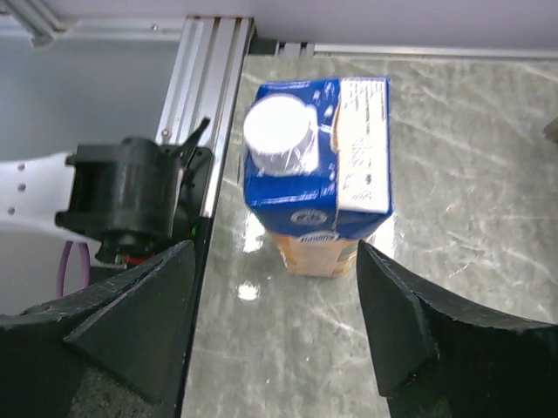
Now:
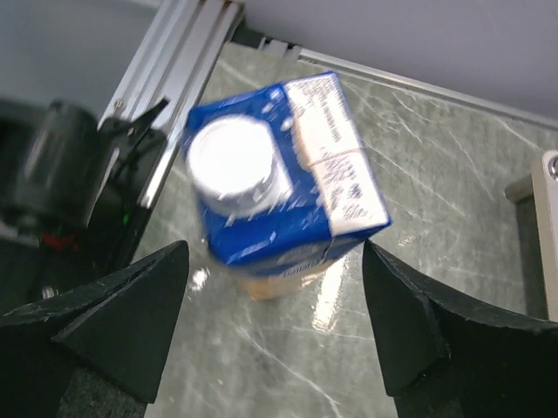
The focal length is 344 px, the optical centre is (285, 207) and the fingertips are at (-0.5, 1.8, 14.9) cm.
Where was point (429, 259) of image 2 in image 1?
[480, 212]
